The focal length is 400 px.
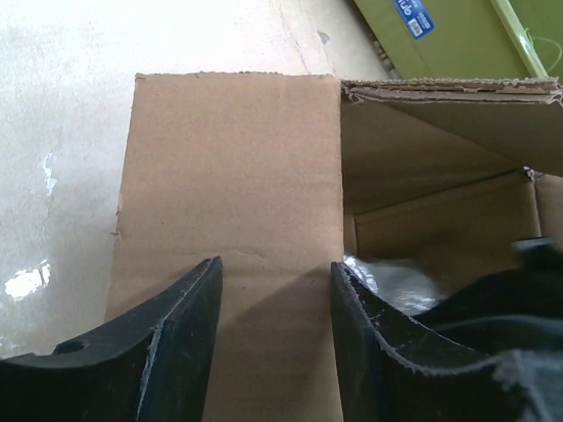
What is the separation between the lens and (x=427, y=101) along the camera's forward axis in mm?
174

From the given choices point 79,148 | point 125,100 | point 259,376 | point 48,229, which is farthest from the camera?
point 125,100

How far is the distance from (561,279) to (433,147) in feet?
0.33

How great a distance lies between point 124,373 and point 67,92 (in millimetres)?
281

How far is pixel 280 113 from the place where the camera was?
6.53 inches

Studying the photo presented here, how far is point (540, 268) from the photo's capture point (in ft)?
0.65

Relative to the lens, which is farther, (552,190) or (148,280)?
(552,190)

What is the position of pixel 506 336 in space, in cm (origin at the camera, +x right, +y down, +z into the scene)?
(9.6, 5.4, 16.7)

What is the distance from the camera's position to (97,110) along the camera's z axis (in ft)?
0.97

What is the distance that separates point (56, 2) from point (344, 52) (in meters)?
0.31

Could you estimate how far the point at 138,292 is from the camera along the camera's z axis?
0.15 m

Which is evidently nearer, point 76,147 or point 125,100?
point 76,147

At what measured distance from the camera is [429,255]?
1.067ft

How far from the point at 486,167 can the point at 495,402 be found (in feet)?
0.87

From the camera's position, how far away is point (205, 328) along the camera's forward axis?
4.67 inches

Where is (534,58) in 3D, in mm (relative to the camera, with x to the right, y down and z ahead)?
(254, -153, 383)

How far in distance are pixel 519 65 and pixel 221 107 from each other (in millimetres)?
369

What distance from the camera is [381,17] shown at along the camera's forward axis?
46.3 centimetres

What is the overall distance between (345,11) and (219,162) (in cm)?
42.1

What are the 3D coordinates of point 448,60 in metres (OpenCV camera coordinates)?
(0.190, -0.171, 0.441)

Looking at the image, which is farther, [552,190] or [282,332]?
[552,190]

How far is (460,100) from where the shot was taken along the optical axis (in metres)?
0.17

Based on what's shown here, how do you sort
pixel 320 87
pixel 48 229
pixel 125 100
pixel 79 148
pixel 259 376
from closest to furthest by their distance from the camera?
1. pixel 259 376
2. pixel 320 87
3. pixel 48 229
4. pixel 79 148
5. pixel 125 100
